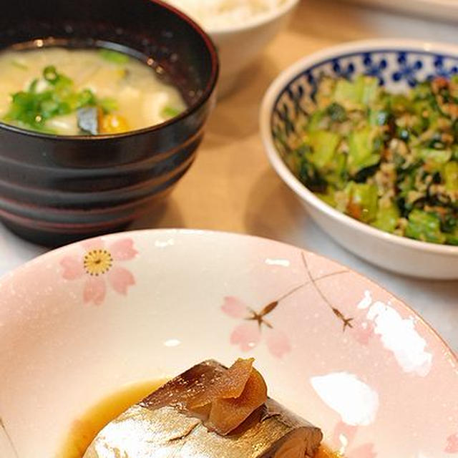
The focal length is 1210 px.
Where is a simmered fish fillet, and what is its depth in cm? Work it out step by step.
Position in the image: (197, 429)
Opposite edges: (101, 431), (318, 429)
Size in pixels = √((318 − 101)² + (431 − 429)²) = 217 px
Physical size ≈ 7.6 cm
Depth = focal length × physical size ÷ size in pixels = 1210 × 7.6 ÷ 217 = 42.4 cm
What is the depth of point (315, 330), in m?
0.477
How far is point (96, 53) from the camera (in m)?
0.565
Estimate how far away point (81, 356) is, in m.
0.466
